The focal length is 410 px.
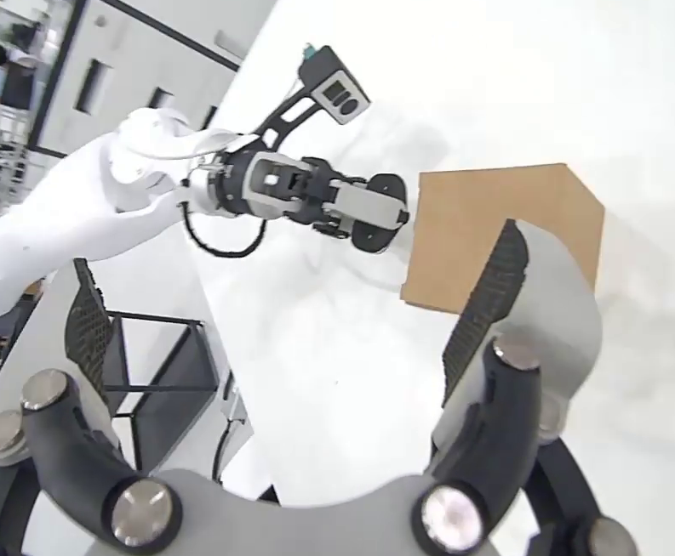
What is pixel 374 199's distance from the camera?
0.925 feet

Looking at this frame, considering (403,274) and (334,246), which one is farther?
(334,246)

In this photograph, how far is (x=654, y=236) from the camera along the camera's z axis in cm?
24.1

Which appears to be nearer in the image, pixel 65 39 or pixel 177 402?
pixel 65 39

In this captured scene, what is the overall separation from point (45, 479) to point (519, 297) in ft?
0.305

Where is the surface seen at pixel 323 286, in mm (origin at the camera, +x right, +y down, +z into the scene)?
(-17, 8, 426)

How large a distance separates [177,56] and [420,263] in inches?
31.54

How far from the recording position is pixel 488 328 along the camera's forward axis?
93 mm

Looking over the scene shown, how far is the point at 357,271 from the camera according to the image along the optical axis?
39.8 centimetres

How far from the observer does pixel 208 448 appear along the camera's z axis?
1669 mm

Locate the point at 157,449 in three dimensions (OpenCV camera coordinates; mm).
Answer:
(-799, 753, 1823)

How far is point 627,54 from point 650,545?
28.9 centimetres

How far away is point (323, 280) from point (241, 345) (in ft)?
0.491

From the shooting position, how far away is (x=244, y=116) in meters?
0.587

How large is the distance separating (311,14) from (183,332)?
156.0 cm

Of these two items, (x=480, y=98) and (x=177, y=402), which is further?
(x=177, y=402)

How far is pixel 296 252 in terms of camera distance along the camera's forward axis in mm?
463

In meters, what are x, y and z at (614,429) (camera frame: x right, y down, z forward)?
(0.155, 0.085, 0.243)

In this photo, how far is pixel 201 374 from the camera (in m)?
1.650

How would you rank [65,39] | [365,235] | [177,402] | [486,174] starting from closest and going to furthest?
[486,174]
[365,235]
[65,39]
[177,402]

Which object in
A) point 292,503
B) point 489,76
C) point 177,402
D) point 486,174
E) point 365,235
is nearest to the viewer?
point 486,174

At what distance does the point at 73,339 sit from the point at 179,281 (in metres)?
2.069

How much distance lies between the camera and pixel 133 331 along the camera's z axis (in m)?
2.287
